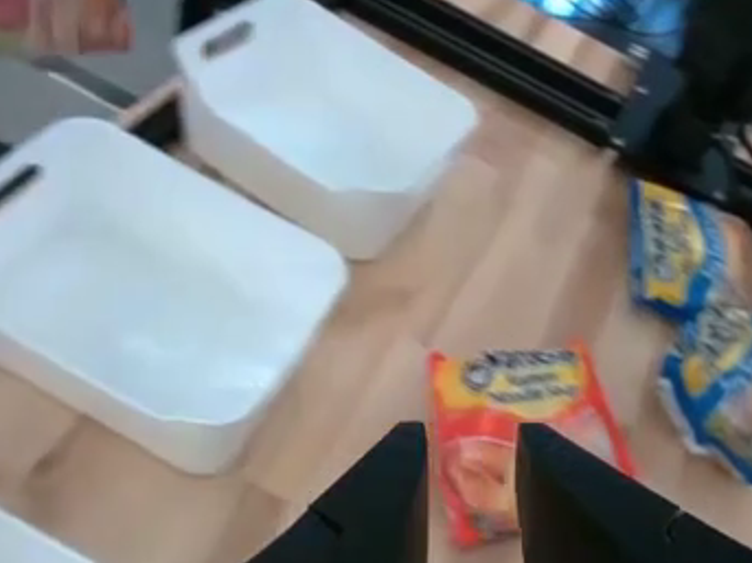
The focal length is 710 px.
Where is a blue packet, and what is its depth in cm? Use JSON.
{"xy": [685, 268], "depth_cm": 57.9}
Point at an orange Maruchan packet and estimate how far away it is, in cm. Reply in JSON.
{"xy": [503, 388], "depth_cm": 44.0}
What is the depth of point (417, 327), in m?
0.513
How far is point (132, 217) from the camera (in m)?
0.471
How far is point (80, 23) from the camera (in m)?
0.296
